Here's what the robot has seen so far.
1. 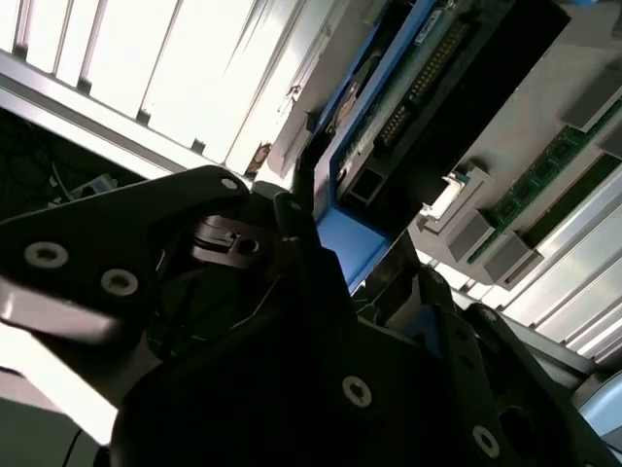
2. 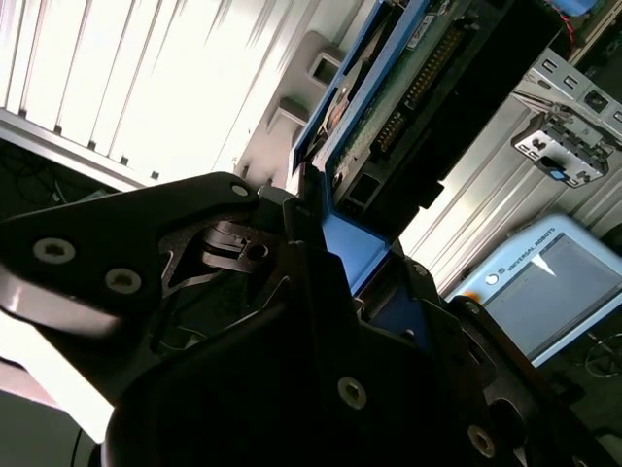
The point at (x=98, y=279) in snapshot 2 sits 67 millimetres from the camera.
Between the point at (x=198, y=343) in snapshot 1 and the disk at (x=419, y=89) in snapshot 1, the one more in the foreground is the point at (x=198, y=343) in snapshot 1.
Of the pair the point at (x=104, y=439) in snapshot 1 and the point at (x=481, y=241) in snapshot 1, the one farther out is the point at (x=481, y=241) in snapshot 1.
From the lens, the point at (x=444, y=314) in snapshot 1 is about 99 millimetres away.
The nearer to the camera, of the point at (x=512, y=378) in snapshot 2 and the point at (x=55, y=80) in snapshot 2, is the point at (x=512, y=378) in snapshot 2.
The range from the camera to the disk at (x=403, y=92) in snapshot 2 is 119 millimetres.
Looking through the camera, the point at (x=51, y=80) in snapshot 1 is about 242 millimetres away.
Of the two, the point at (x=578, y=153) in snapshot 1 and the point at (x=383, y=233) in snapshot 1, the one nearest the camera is the point at (x=383, y=233) in snapshot 1.
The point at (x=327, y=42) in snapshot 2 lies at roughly 411 millimetres from the camera.
